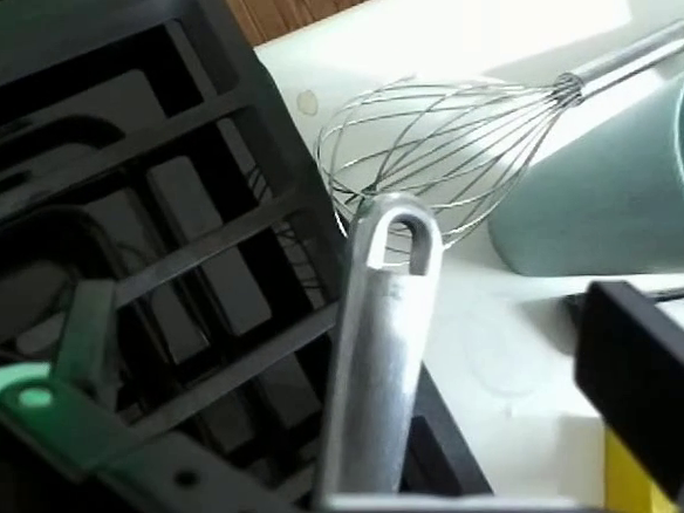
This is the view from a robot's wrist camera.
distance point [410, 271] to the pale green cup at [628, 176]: 145 millimeters
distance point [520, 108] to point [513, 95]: 8 millimeters
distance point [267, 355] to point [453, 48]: 212 millimeters
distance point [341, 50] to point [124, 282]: 178 millimeters
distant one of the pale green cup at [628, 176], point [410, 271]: the pale green cup at [628, 176]
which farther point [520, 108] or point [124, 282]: point [520, 108]
